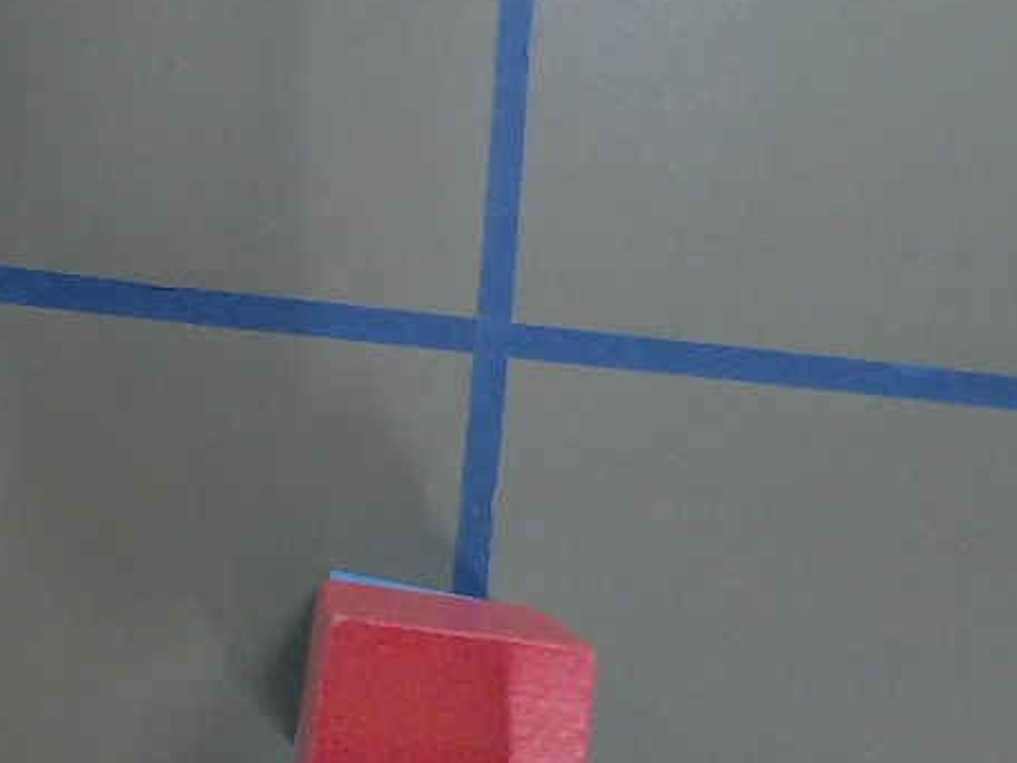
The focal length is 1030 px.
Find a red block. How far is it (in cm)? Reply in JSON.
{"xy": [444, 721], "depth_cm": 20.5}
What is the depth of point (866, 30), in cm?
30.8
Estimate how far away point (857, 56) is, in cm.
30.7
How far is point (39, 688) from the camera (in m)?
0.278
